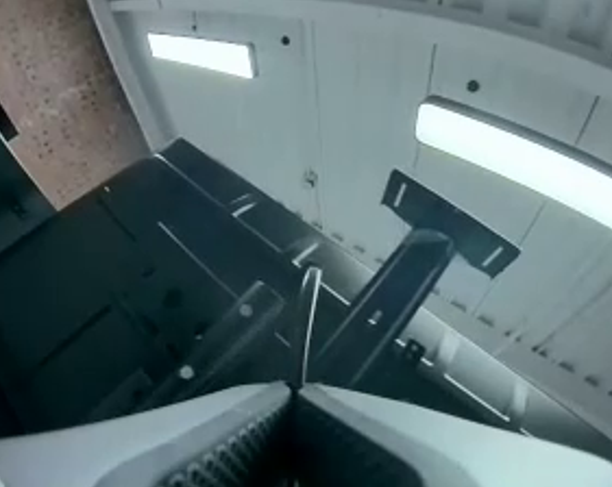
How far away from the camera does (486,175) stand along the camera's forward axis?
1.506m

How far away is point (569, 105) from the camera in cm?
103.7

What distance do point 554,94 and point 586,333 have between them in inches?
59.02

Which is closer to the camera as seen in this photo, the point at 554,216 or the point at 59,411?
the point at 59,411

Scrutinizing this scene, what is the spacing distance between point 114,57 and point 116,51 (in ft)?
0.222

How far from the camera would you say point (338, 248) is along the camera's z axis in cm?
61.0

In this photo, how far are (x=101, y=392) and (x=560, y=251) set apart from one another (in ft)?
6.350

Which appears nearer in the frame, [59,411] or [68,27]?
[59,411]

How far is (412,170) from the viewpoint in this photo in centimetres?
179.3

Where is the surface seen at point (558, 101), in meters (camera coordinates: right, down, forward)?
(1.019, -0.562, 1.060)

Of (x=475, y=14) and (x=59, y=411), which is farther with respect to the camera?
(x=475, y=14)

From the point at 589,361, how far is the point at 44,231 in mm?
2835

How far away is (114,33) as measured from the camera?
2.505 meters

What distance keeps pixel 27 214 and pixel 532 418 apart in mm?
1105

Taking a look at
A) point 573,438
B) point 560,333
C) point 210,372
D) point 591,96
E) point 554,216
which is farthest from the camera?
point 560,333

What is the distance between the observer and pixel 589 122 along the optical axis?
1.019m

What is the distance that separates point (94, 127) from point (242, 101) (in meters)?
1.801

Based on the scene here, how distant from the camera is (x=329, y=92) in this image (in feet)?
5.905

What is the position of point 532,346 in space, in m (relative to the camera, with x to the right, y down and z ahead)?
(1.619, 0.753, 2.041)

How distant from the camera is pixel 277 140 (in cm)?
242.1

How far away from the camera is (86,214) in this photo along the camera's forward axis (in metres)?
0.572

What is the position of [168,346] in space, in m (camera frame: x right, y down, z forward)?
(-0.168, 0.129, 0.377)

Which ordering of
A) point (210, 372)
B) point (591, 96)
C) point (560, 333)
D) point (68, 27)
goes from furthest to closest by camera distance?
point (68, 27), point (560, 333), point (591, 96), point (210, 372)
